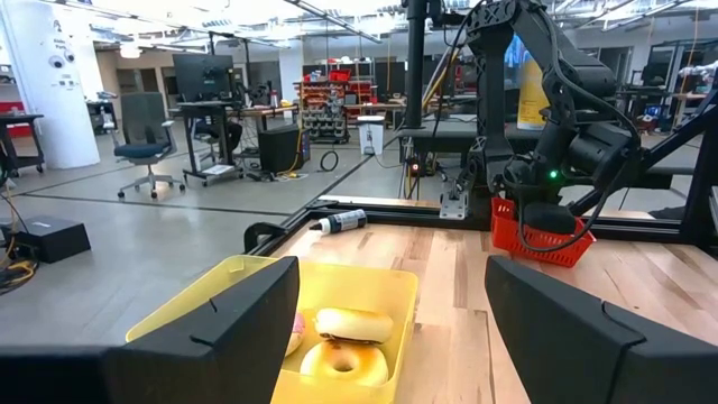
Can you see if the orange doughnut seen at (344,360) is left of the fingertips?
yes
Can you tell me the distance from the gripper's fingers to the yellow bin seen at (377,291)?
~35.0 centimeters
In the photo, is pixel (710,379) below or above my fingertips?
below
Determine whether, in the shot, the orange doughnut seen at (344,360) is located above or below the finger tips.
below
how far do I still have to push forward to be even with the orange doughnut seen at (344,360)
~18.0 centimeters
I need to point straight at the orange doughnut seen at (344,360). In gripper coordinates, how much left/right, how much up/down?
2.7 centimeters left / 20.3 centimeters down
